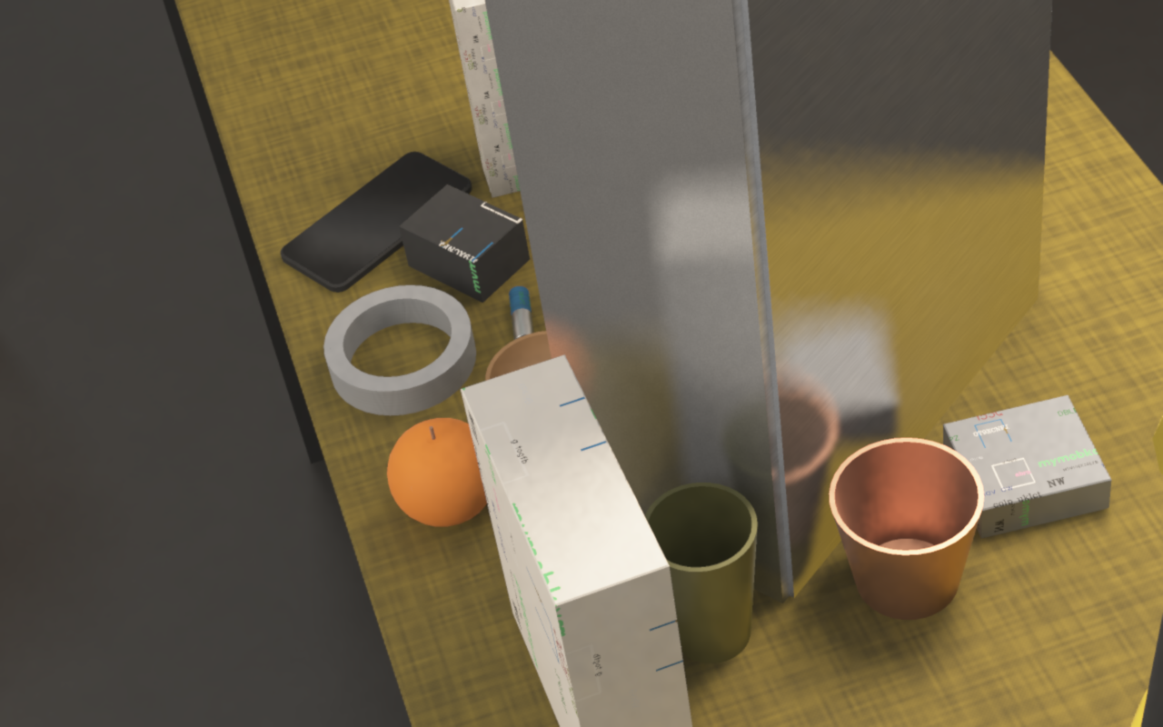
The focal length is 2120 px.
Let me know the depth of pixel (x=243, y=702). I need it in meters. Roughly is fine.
2.2 meters.
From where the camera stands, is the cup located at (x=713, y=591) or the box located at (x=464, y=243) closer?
The cup.
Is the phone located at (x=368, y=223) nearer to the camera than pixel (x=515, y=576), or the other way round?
Pixel (x=515, y=576).
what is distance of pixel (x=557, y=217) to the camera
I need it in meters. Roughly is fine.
1.2 meters.
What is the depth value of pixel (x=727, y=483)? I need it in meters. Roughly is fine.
1.2 meters.
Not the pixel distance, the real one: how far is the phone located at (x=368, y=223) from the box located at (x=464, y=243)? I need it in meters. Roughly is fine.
0.1 meters.
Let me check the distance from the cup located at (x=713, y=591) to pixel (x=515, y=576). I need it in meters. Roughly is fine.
0.1 meters.
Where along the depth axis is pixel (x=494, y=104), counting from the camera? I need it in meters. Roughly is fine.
1.5 meters.
